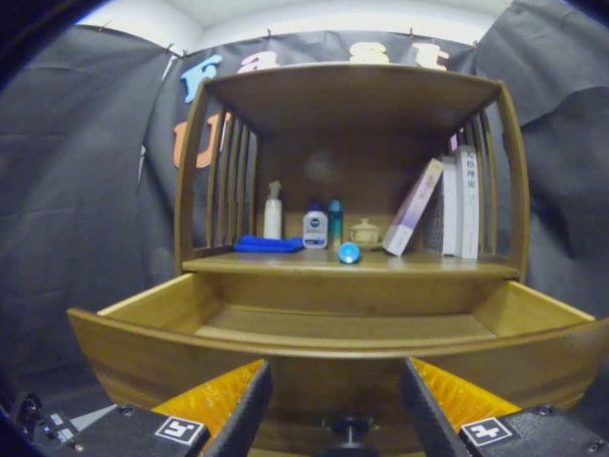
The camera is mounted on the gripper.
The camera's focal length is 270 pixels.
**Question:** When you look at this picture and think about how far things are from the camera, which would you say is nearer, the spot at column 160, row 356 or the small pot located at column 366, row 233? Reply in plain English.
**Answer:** That would be the spot at column 160, row 356.

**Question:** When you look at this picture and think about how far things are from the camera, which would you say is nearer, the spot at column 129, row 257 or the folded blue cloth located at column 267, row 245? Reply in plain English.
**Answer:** That would be the folded blue cloth located at column 267, row 245.

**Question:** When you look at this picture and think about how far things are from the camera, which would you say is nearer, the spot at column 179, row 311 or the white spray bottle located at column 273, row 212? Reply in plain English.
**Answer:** That would be the spot at column 179, row 311.

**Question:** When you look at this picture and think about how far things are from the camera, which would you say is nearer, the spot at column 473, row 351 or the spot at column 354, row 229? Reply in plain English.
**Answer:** That would be the spot at column 473, row 351.

